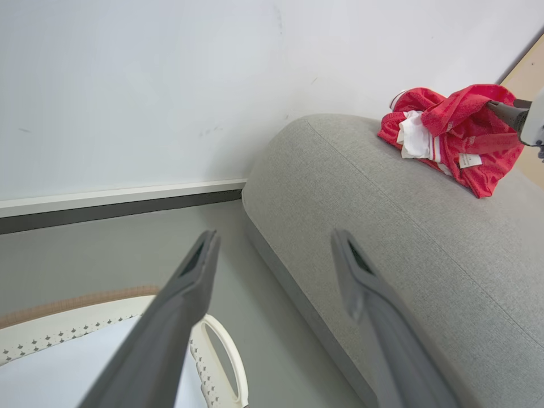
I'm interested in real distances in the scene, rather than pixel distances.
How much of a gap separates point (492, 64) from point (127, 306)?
1.384 meters

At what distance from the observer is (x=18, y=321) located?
0.253 meters

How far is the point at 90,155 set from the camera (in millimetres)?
456

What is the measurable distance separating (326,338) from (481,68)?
44.07 inches

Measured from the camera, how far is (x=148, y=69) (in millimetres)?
420

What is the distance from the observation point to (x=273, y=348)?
506mm

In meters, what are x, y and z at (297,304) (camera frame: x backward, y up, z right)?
(-0.528, -0.193, 0.050)

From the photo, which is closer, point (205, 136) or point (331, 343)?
point (331, 343)

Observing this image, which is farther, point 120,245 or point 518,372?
point 120,245

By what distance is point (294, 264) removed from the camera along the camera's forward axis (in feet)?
1.645

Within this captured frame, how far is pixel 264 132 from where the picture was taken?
668mm

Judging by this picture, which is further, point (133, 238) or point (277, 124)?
point (277, 124)

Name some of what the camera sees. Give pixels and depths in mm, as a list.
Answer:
- basket (47, 334): 283 mm
- grey seat (416, 237): 372 mm

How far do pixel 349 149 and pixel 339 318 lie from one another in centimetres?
27.6

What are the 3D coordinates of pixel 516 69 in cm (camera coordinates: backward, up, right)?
(-106.7, 52.6, 95.2)

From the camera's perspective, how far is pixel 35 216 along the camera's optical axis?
463 millimetres

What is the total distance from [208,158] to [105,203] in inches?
8.94

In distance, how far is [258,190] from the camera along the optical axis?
55.7 cm
